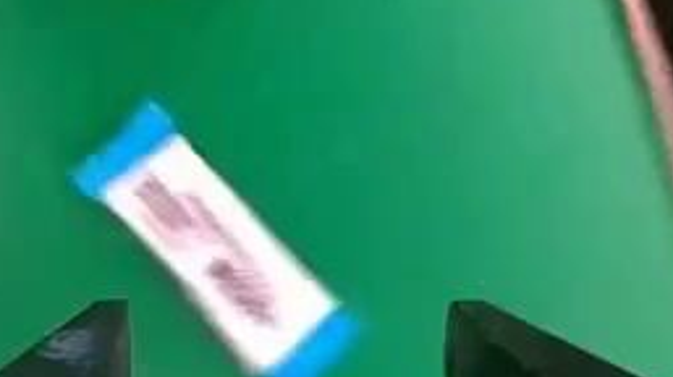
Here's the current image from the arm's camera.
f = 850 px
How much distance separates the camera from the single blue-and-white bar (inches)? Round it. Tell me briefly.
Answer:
Its depth is about 10 inches.
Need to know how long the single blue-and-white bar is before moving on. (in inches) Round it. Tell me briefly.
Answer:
4 inches or so.
